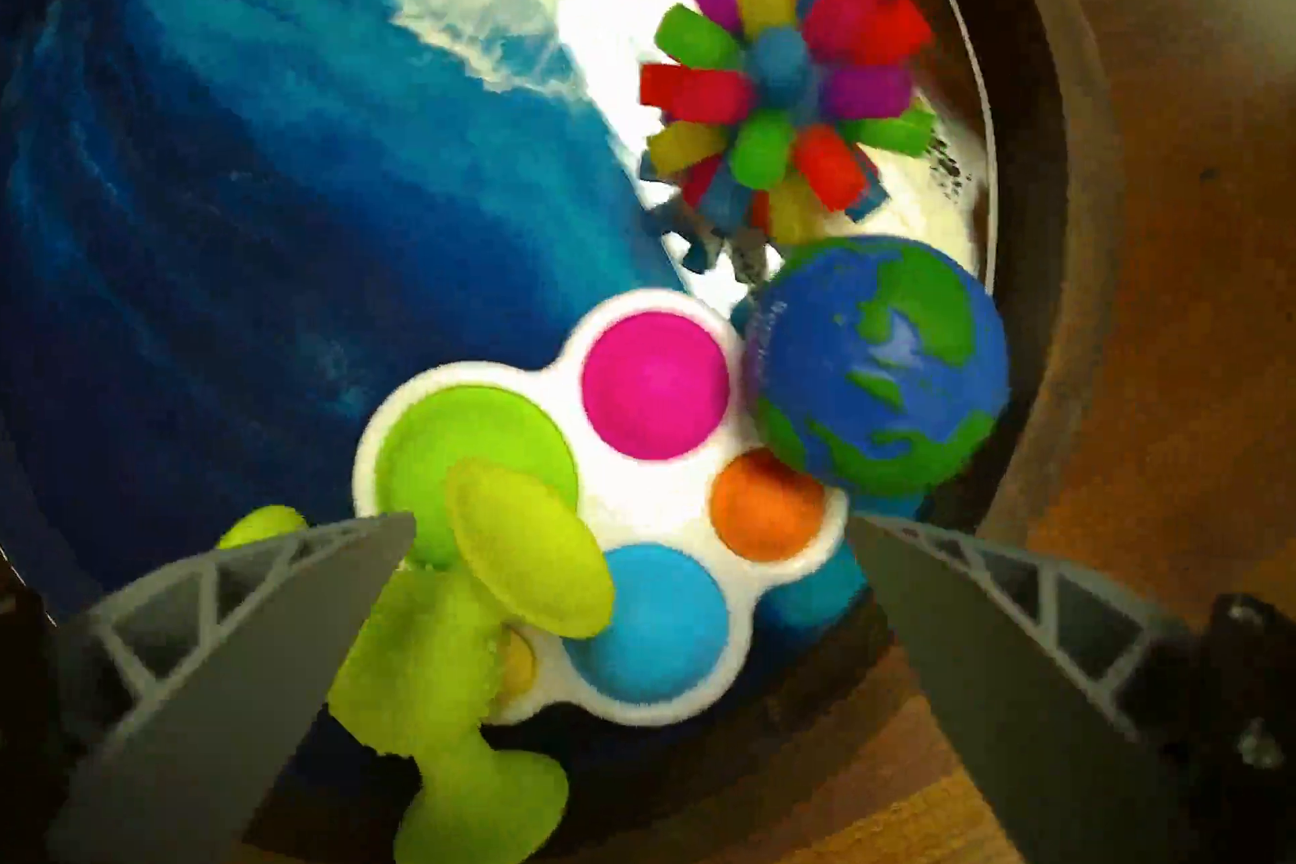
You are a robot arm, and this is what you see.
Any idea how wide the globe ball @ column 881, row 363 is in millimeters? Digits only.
59
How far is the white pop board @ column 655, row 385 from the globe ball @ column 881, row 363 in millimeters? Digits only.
70
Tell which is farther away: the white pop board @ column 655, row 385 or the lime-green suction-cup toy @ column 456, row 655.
white pop board
